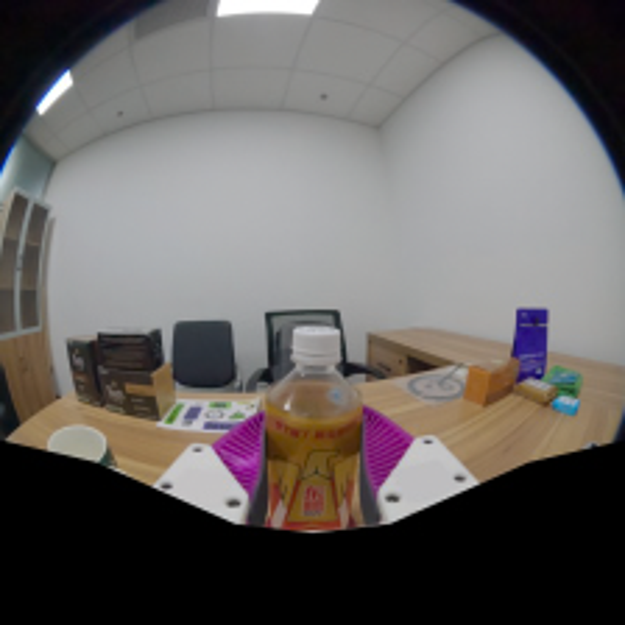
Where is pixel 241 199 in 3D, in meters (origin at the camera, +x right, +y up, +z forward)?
(-0.493, 0.757, 1.480)

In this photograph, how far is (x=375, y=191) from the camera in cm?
174.5

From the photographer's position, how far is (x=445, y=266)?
1295 millimetres

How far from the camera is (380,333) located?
4.416ft

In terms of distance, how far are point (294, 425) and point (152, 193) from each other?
1872 millimetres

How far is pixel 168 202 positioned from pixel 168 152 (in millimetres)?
468

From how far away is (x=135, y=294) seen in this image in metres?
1.320

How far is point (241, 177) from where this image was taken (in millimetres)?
1466

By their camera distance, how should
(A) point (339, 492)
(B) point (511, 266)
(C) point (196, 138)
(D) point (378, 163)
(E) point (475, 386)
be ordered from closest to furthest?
(A) point (339, 492) → (E) point (475, 386) → (B) point (511, 266) → (C) point (196, 138) → (D) point (378, 163)

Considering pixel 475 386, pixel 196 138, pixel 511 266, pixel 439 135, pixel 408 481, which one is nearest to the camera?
pixel 408 481

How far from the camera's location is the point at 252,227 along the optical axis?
1.516 metres

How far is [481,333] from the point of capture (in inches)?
41.06

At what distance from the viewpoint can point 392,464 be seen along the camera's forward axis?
0.079 m

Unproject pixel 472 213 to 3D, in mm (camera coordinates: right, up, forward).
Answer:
(842, 518, 1008)

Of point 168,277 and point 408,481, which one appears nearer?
point 408,481

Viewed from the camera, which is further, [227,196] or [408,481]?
[227,196]

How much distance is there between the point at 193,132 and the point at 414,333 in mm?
2156

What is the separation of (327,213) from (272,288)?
0.671 m

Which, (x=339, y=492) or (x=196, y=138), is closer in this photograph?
(x=339, y=492)

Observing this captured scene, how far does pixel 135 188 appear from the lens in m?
1.237

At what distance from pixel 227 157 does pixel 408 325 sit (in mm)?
1819

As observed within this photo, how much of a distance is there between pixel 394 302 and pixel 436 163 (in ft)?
3.582

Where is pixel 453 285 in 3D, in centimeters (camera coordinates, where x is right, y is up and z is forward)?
(80.5, 14.5, 124.1)
